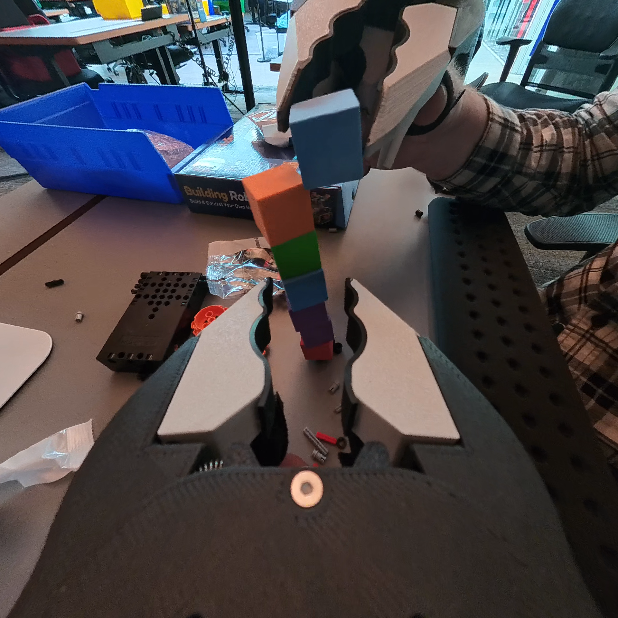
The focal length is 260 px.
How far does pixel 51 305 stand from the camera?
0.924ft

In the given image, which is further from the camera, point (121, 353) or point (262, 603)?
point (121, 353)

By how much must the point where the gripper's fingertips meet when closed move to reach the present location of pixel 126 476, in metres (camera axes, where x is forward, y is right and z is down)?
(-0.097, -0.038, 0.051)

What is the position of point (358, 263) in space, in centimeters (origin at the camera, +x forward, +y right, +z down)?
(31.4, 6.0, -5.6)

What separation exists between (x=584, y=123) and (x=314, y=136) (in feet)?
1.26

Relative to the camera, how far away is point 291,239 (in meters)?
0.13

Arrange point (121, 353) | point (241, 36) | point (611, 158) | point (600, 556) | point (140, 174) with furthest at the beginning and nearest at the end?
point (241, 36), point (140, 174), point (611, 158), point (121, 353), point (600, 556)

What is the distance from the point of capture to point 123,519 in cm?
4.9

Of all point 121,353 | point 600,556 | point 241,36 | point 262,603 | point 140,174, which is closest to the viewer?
point 262,603

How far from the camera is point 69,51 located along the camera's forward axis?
1713mm

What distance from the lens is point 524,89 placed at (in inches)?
60.68

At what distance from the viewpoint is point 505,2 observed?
11.059ft

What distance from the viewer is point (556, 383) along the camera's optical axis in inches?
7.75

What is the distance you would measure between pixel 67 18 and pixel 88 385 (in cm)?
534.8

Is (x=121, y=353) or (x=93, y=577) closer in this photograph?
(x=93, y=577)

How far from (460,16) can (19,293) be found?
0.45m

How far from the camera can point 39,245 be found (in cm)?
34.8

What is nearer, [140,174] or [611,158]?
[611,158]

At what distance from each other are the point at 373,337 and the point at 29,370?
0.31m

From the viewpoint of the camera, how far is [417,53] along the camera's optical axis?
0.11 metres

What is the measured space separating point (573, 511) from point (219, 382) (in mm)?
215

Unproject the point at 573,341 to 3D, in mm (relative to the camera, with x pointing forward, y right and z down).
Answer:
(260, 265, 32)

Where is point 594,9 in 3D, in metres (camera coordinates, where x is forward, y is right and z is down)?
(1.274, 1.405, -1.470)

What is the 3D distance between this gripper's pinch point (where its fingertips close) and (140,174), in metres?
0.37

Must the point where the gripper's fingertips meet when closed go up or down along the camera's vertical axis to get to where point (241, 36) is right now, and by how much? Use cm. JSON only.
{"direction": "up", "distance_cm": 118.3}

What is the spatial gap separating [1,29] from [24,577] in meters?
3.11

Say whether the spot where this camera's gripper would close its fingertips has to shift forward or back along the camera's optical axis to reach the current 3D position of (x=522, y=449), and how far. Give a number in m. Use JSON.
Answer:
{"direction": "back", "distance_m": 0.093}
